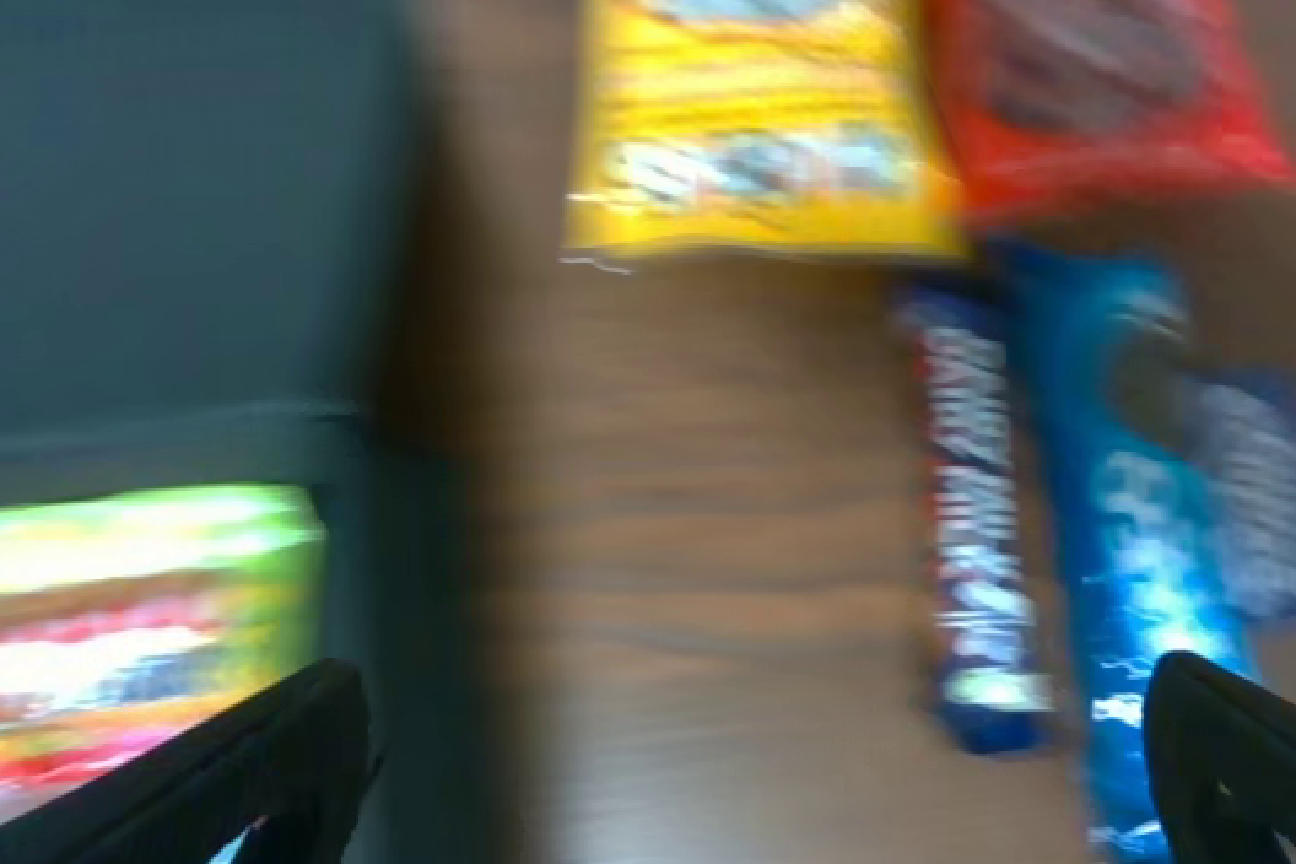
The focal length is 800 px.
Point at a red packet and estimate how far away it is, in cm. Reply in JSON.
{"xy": [1095, 89], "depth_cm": 25.3}
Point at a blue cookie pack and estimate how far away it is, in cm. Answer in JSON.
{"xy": [1172, 531], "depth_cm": 22.4}
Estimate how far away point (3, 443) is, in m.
0.181
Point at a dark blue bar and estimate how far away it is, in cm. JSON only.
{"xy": [973, 531], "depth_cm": 23.9}
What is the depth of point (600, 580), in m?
0.250
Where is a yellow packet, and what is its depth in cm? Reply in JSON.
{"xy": [764, 114], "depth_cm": 25.7}
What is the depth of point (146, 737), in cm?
22.2
